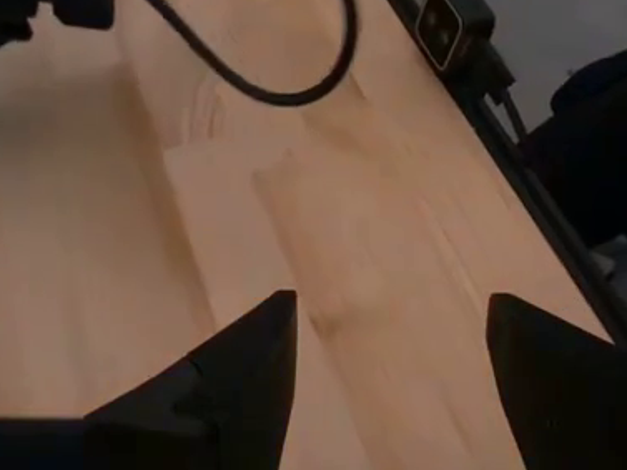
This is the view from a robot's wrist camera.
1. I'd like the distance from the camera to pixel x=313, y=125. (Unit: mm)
365 millimetres
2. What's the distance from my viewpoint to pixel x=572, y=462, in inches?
2.9 inches
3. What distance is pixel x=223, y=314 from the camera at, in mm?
302 millimetres
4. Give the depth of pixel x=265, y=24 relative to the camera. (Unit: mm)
408 millimetres
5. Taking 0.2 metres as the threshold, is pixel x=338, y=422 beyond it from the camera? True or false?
True
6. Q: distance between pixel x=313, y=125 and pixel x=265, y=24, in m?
0.103 metres
